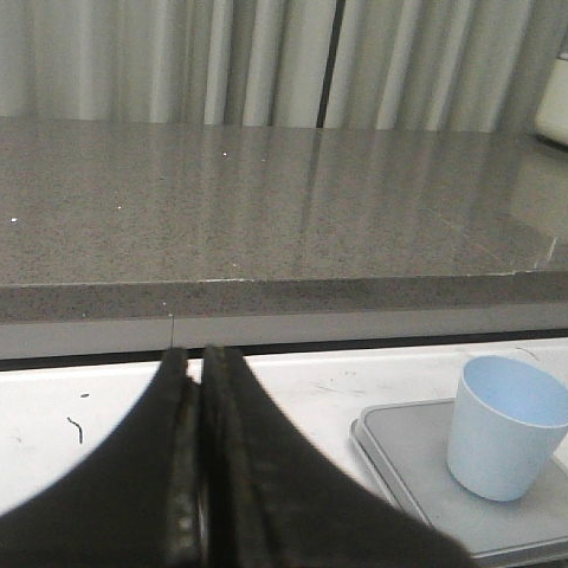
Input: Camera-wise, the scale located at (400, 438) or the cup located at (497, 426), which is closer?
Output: cup
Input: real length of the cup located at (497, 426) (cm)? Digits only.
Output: 10.0
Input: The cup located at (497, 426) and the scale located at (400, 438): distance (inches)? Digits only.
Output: 3.9
